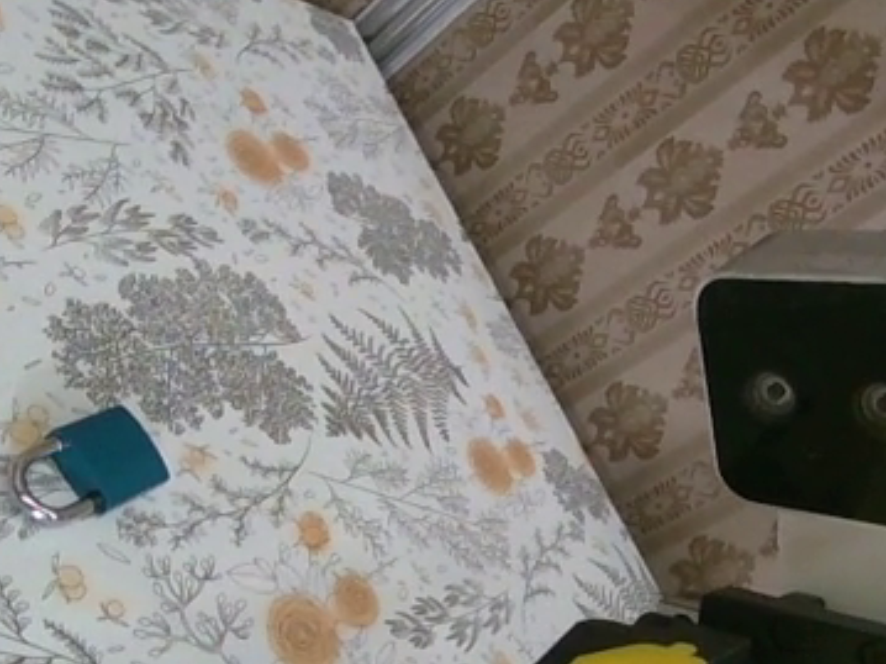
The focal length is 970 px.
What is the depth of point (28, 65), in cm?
46.8
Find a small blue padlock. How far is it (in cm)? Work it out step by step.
Location: (102, 452)
Edge pixels: (66, 426), (103, 509)
Span in pixels = √((103 - 66)² + (509 - 426)²) = 91 px
Physical span ≈ 3.5 cm
Depth = focal length · physical span / span in pixels = 970 · 3.5 / 91 = 37.3 cm
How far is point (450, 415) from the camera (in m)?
0.615
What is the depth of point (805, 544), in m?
0.174
